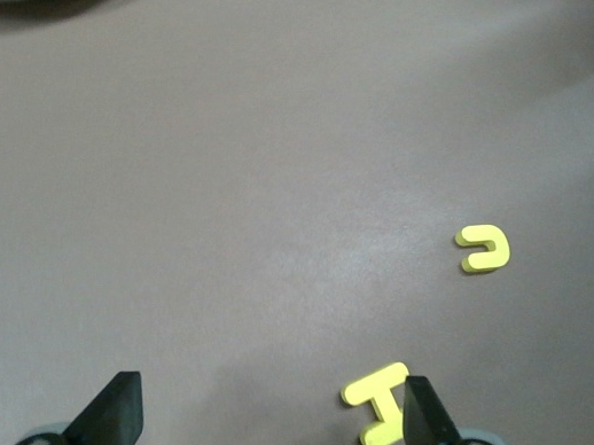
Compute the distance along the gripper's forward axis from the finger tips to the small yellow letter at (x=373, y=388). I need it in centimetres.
3 centimetres
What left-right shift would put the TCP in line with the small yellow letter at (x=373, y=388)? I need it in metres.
Right: 0.04 metres
